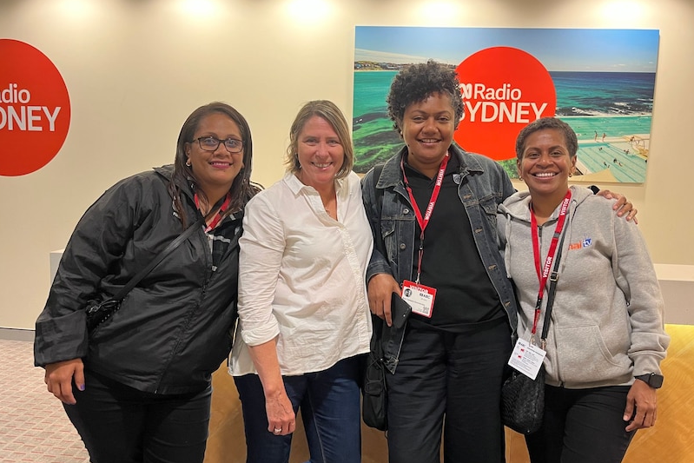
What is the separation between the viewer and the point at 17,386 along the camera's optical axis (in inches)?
142

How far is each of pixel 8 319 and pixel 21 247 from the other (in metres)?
0.70

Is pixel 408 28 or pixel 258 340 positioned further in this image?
pixel 408 28

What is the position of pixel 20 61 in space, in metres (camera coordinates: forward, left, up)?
(4.41, 2.93, 1.53)

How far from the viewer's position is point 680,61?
152 inches

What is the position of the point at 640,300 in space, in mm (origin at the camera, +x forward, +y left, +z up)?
(1505, -919, -215)

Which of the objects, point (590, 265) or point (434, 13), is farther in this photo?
point (434, 13)

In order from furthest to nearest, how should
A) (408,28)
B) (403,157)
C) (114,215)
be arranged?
(408,28) > (403,157) > (114,215)

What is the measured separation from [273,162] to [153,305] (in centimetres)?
287

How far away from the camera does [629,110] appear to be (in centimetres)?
391

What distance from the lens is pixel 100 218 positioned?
1.52 metres

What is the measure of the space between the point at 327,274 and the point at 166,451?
2.62 feet

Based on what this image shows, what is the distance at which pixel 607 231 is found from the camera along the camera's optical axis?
5.12 ft

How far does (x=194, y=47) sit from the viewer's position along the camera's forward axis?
421cm

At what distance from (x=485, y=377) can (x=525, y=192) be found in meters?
0.70

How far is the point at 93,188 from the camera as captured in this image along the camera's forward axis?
4.49 meters

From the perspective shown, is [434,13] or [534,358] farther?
[434,13]

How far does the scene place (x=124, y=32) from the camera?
4.28 metres

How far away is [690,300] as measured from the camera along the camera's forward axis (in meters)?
2.06

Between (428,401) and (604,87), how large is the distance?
3.35 metres

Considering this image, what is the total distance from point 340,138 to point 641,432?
1755mm

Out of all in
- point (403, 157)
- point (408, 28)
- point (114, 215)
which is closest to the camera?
point (114, 215)

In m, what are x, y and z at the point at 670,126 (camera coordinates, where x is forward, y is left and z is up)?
(3.92, -2.64, 0.86)
